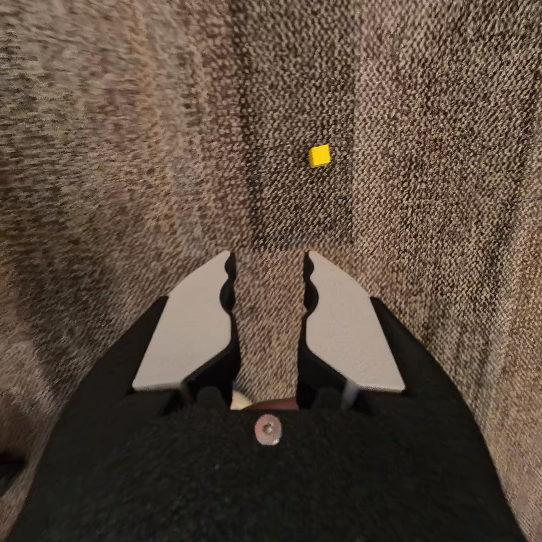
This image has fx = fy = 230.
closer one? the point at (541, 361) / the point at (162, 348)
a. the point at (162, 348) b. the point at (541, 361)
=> a
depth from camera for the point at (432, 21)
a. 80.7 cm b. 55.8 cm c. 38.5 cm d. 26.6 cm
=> d
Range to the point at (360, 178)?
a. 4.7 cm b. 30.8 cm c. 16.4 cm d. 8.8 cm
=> b
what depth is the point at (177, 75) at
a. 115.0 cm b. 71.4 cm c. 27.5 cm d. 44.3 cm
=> c
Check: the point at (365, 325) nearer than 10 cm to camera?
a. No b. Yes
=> b
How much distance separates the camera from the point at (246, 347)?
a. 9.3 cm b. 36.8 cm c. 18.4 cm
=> b
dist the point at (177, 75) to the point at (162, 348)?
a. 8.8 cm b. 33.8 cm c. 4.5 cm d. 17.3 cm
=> b
